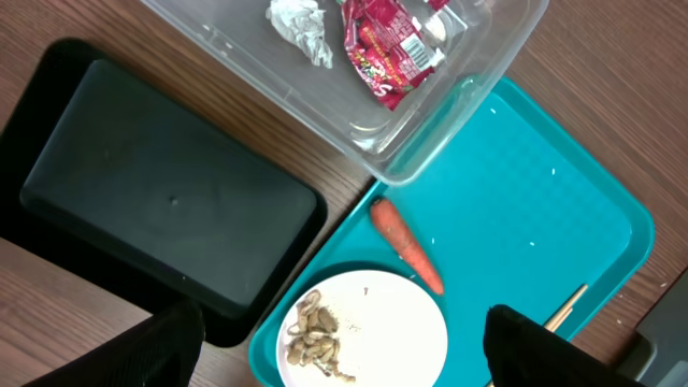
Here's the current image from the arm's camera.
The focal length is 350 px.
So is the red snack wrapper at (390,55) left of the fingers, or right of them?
Right
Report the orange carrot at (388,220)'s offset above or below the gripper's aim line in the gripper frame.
Down: 102 millimetres
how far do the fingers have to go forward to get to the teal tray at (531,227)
Approximately 262 millimetres
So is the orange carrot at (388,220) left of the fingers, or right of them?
Right
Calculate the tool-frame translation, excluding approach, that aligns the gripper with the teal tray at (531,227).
Right: 208 millimetres, then down: 132 millimetres
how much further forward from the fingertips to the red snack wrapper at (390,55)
Approximately 268 millimetres
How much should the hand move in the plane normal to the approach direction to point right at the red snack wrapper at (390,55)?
Right: 41 millimetres, then up: 46 millimetres
